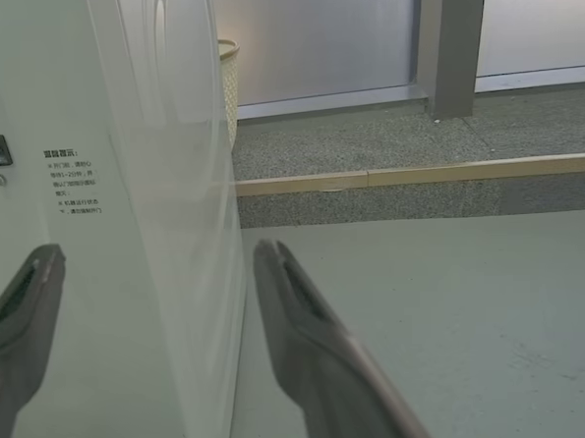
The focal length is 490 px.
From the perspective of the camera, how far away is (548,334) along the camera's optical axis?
0.830 metres

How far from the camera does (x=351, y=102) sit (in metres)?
1.273

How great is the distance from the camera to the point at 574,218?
108.9cm

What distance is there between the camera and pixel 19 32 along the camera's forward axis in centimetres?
23.8

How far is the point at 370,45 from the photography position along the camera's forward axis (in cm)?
126.1

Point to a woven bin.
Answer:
[227,82]

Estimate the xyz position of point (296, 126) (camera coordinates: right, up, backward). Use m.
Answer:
(0.008, 0.236, -1.266)

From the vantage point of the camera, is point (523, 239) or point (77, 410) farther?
point (523, 239)

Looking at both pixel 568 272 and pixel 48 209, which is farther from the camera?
pixel 568 272

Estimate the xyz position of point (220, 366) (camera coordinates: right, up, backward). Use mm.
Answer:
(-86, -179, -597)

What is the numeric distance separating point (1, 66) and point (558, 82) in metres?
1.277

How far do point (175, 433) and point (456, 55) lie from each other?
3.352ft

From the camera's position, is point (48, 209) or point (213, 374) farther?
point (213, 374)

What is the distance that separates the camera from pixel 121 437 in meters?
0.428

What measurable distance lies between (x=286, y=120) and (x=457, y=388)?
30.61 inches

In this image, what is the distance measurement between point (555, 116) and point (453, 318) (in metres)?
0.595

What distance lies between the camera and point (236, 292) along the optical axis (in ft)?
2.568

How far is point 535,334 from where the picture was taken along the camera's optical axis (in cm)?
82.9
